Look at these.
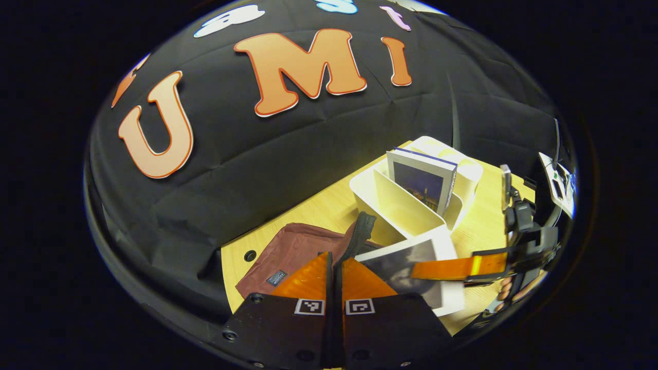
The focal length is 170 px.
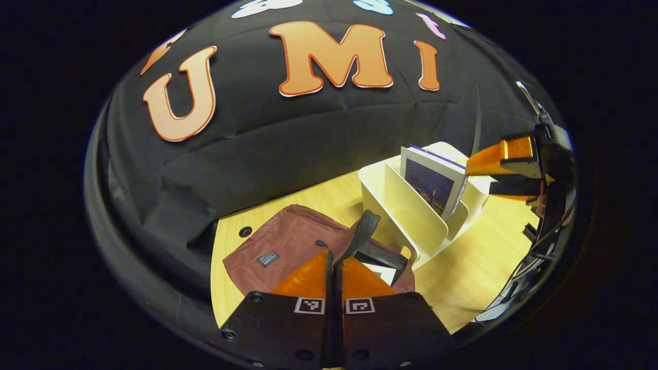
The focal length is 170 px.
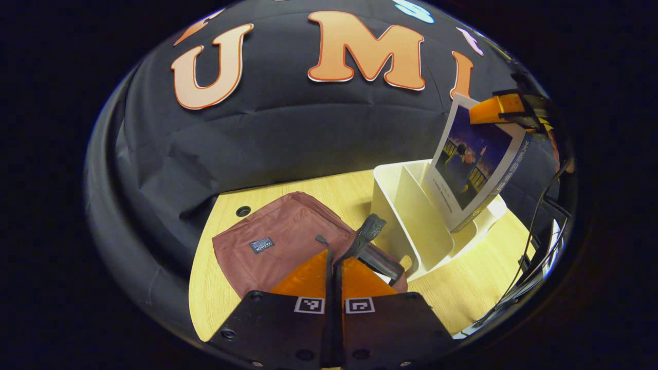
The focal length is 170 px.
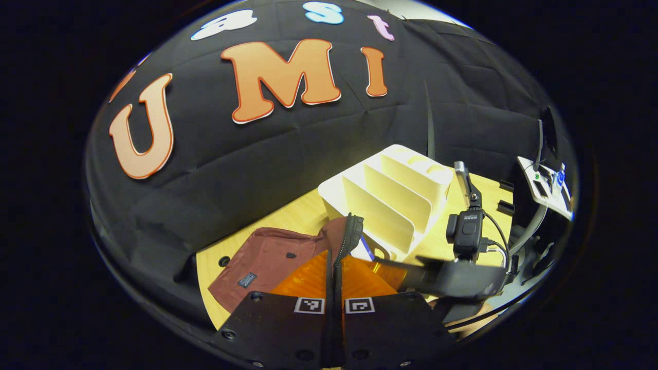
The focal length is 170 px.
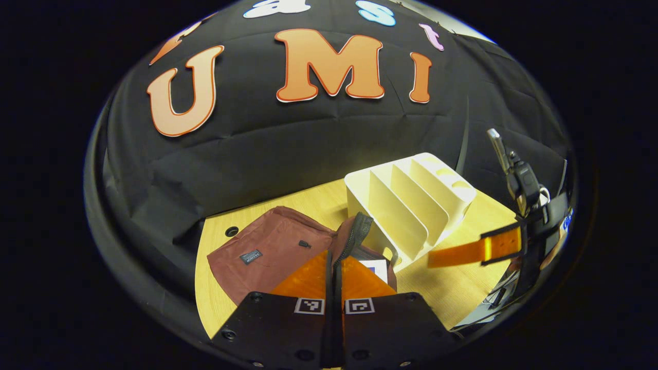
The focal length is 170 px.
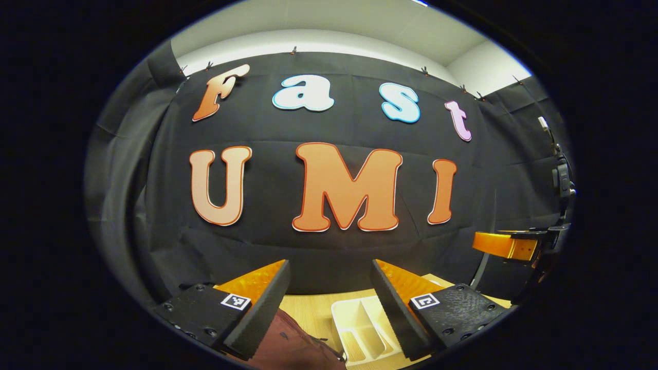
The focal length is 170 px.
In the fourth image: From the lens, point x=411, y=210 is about 407 millimeters away.
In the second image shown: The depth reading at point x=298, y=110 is 430 millimeters.
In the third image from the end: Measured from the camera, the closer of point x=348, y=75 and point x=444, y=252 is point x=444, y=252.
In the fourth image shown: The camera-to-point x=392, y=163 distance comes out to 486 millimeters.
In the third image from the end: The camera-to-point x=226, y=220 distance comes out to 517 millimeters.
